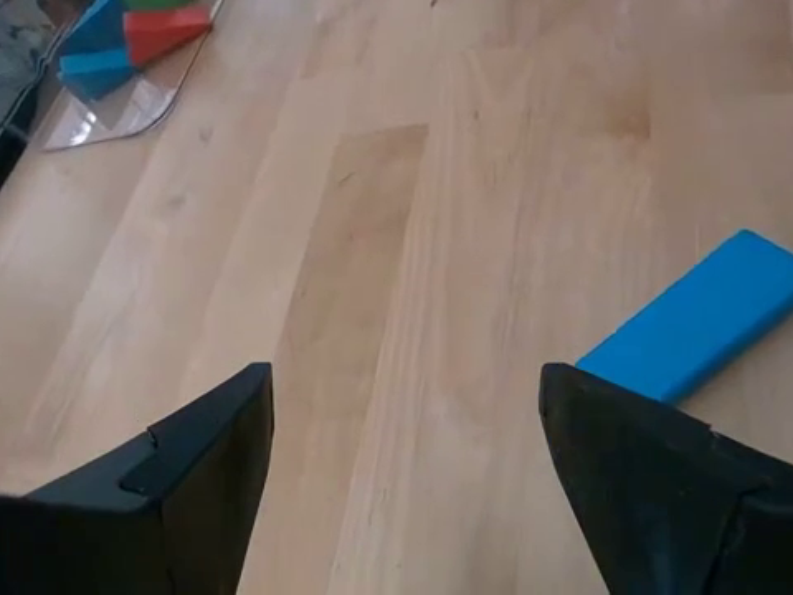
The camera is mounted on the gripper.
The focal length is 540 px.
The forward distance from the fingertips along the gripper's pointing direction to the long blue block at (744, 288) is 5.0 centimetres.
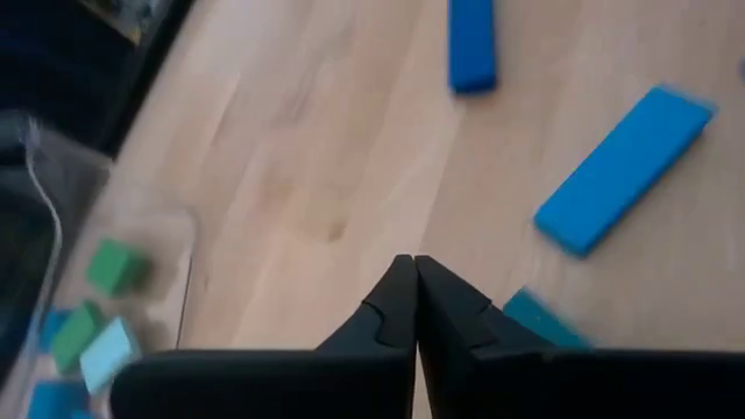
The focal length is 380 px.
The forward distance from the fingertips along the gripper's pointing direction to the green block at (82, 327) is 10.7 centimetres.
